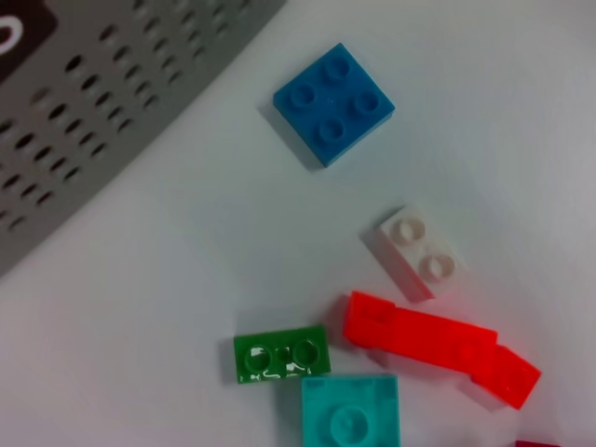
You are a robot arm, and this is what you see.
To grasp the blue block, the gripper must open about 3.2 centimetres.
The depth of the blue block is 19.8 centimetres.
